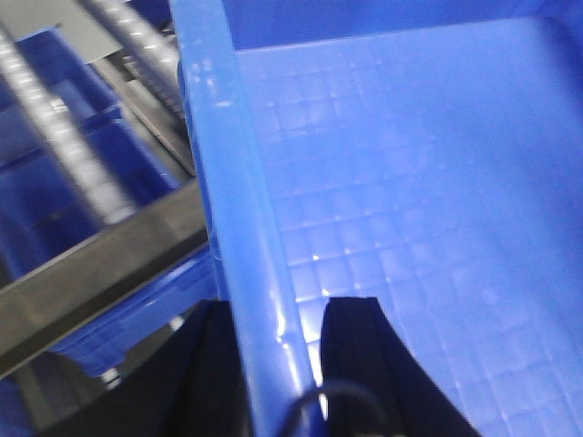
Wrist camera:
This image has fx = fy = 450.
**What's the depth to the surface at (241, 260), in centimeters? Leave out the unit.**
12.9

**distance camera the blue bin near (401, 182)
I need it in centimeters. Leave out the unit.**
30.1

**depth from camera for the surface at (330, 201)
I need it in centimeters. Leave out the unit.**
28.8

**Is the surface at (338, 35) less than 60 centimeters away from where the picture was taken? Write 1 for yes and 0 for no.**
1

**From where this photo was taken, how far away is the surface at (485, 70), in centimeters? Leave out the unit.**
34.7

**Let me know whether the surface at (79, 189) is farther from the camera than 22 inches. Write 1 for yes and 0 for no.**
0

